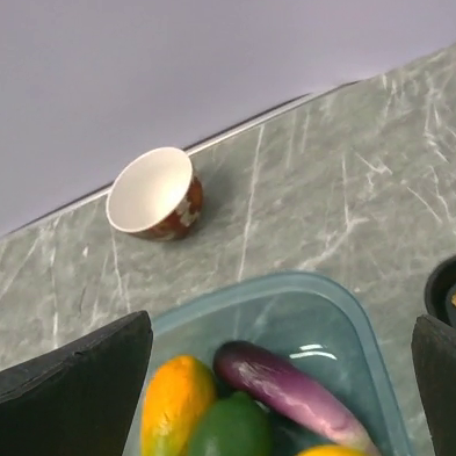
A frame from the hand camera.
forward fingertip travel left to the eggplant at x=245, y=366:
4.1 inches
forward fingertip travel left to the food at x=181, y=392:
3.2 inches
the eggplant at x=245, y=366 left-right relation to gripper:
left
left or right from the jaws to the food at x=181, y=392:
left
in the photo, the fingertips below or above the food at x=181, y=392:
above
